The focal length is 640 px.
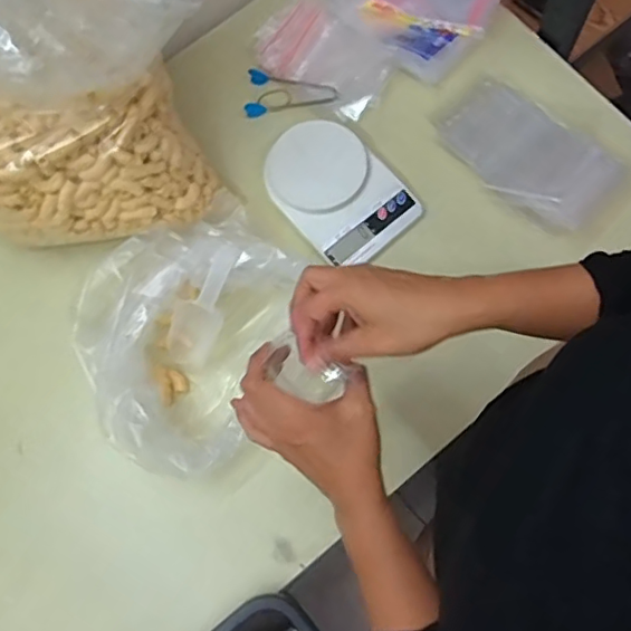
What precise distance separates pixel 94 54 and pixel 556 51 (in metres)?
0.57

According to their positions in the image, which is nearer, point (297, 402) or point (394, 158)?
point (297, 402)

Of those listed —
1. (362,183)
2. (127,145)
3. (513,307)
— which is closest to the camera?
(513,307)

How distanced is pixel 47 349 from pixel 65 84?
354 millimetres

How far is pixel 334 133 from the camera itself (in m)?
0.76

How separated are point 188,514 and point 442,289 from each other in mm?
423

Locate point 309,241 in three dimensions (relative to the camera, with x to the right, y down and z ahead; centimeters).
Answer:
(-0.6, -8.7, 75.0)

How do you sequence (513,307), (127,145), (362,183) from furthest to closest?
1. (362,183)
2. (127,145)
3. (513,307)

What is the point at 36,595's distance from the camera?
70.9 centimetres

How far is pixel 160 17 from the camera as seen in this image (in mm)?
534

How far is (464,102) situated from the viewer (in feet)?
2.55

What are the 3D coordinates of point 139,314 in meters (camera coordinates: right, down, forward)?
(-0.181, -0.001, 0.667)

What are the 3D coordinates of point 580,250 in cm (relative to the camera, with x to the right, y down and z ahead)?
(30.6, -7.5, 72.1)

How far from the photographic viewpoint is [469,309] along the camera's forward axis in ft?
1.43

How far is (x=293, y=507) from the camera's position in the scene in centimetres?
70.1

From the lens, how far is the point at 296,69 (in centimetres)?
79.4

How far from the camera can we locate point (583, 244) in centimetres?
72.0

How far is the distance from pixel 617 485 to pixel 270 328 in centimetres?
48.0

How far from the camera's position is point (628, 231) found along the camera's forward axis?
2.334 ft

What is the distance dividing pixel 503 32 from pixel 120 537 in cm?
75.6

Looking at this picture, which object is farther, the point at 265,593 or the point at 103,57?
the point at 265,593

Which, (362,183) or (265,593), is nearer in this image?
(265,593)

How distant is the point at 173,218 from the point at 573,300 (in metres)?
0.46
